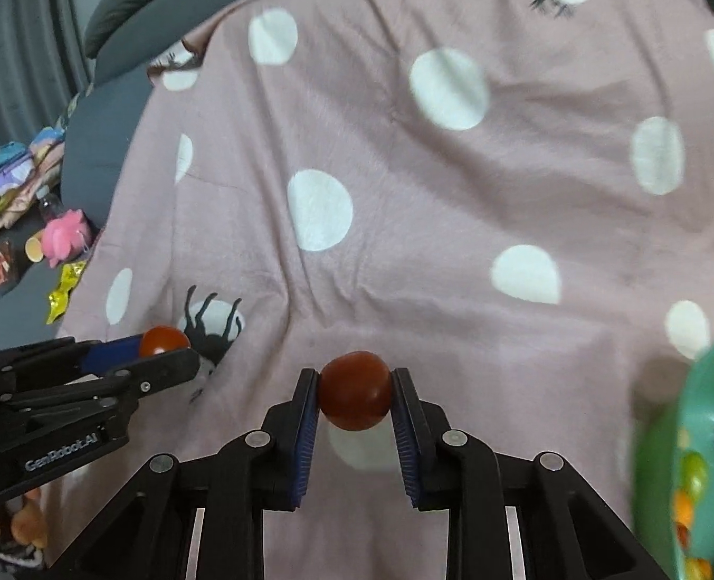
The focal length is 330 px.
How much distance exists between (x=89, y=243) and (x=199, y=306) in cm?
48.6

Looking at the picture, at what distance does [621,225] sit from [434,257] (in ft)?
0.611

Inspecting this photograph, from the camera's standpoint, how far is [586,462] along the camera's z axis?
0.142m

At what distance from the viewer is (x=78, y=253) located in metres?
0.476

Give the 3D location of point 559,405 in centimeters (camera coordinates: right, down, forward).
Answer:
(14.0, 7.9, 18.3)

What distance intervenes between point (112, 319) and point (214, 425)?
236 millimetres

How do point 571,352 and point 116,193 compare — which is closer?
point 571,352

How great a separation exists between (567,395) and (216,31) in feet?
1.671

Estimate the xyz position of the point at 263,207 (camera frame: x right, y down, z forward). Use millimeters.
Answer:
(-86, -75, 282)

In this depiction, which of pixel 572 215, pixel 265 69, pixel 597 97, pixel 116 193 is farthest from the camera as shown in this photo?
pixel 116 193

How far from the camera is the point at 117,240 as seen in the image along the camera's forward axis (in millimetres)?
345

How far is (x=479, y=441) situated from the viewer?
0.075 meters

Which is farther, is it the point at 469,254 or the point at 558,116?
the point at 469,254

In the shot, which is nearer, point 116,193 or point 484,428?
point 484,428

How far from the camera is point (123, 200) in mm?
341

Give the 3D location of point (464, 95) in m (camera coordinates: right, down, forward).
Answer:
(0.086, -0.157, 0.217)

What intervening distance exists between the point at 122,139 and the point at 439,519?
634 millimetres

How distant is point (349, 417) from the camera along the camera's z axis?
0.351ft

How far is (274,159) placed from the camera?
280 millimetres

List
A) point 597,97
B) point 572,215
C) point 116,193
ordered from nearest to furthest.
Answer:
point 597,97
point 572,215
point 116,193

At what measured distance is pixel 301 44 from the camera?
24.8 centimetres

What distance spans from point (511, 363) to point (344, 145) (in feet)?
0.763

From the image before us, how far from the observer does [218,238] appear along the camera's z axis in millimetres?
278
